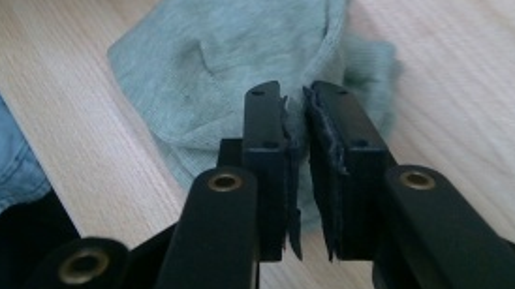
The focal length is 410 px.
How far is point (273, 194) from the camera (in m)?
0.066
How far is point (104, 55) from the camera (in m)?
0.162
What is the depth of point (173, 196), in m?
0.140
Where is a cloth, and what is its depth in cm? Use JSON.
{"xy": [243, 29], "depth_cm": 11.8}
